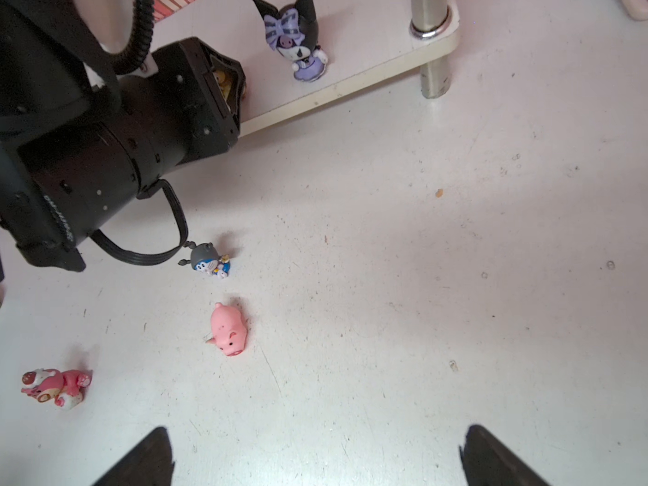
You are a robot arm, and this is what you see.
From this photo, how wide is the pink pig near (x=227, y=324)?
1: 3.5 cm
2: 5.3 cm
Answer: 1
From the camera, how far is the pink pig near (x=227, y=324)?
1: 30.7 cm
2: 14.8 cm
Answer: 1
